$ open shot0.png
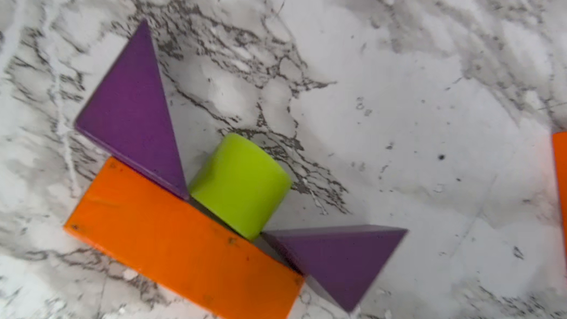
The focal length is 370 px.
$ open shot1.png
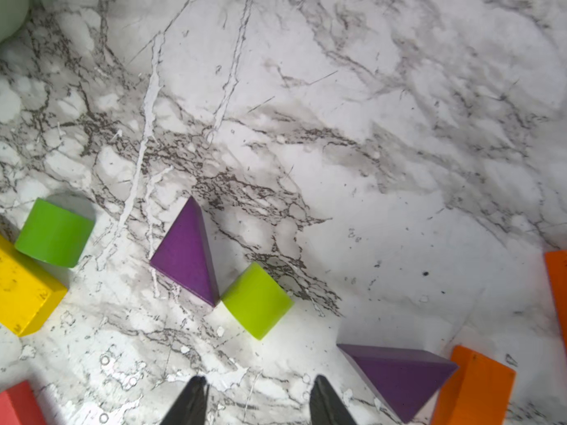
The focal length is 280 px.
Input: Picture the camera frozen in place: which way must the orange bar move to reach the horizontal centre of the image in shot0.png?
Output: Right.
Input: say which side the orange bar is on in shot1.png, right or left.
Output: Right.
